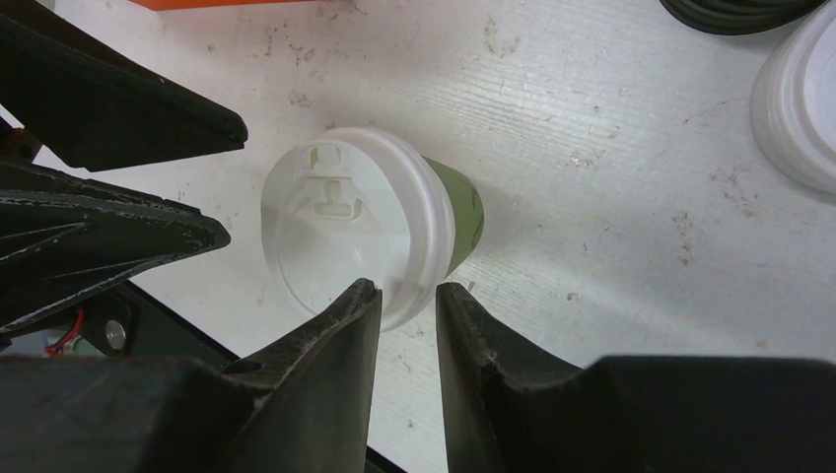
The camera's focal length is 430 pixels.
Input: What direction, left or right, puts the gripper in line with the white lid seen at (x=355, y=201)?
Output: Left
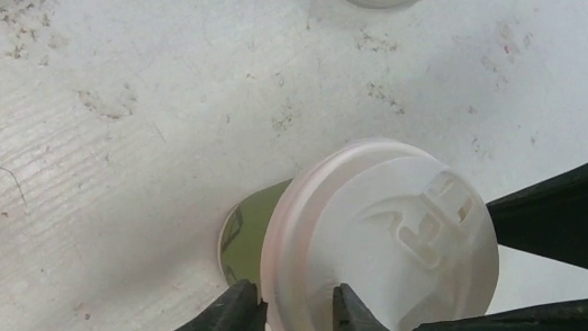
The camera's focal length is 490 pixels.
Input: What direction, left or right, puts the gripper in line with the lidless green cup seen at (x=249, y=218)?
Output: Left
